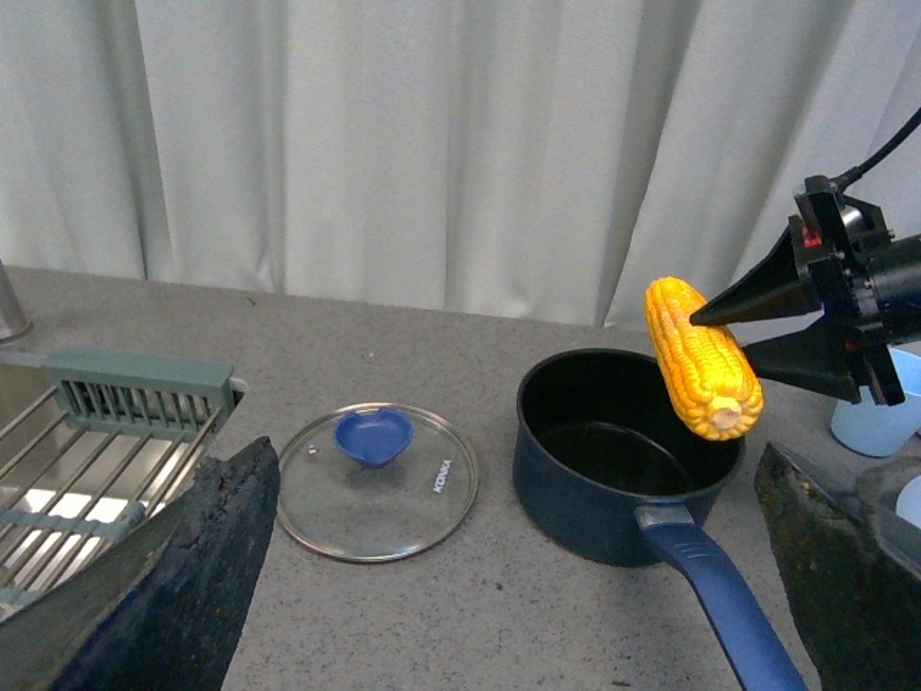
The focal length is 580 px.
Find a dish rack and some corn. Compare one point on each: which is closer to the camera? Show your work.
Dish rack: pixel (107, 445), depth ≈ 59.3 cm
Corn: pixel (714, 387), depth ≈ 30.8 cm
Depths: 30.8 < 59.3
Answer: corn
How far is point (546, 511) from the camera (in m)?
0.426
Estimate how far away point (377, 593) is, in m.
0.394
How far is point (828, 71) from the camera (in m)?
0.523
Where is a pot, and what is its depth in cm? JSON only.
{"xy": [619, 438], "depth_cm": 53.2}
